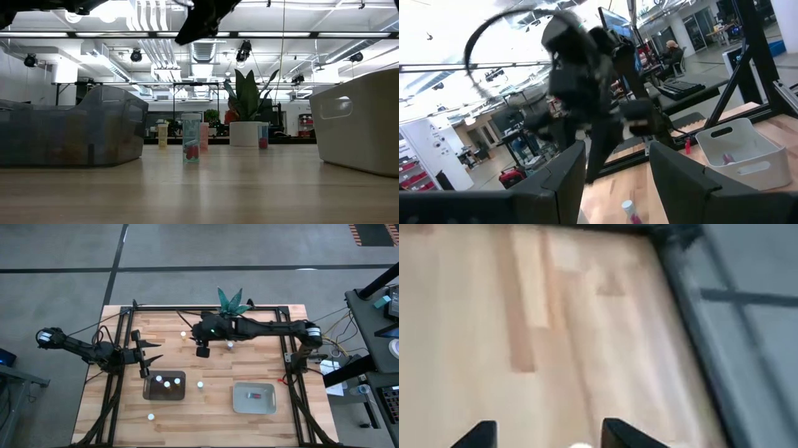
- How far does the spot at pixel (769, 338) lie from the point of view of this shot?
- Around 6.5 feet.
- distance camera the tabletop located at (444, 307)
- Around 1.3 feet.
- If I'm looking through this camera, how far away is the spot at pixel (404, 252)?
- Around 1.4 feet.
